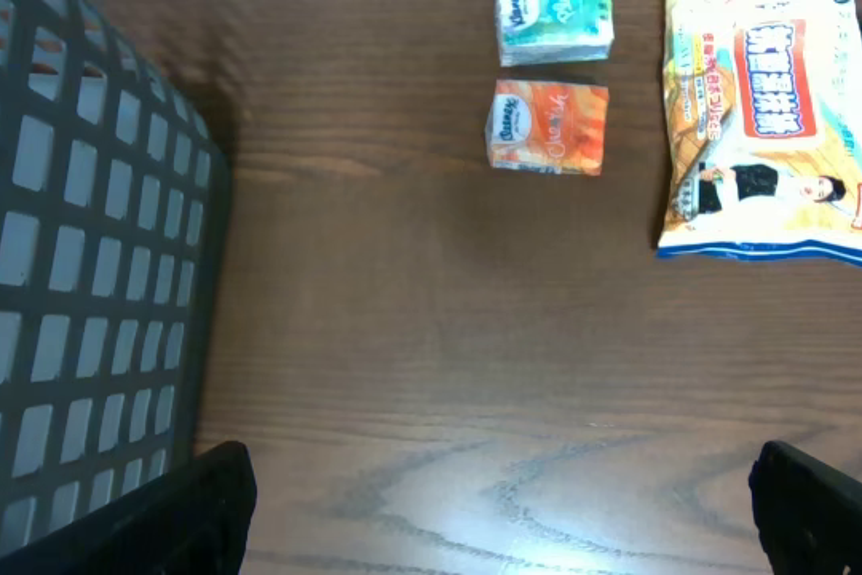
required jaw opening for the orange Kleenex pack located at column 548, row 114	73 mm
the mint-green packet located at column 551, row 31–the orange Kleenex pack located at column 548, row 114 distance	55 mm
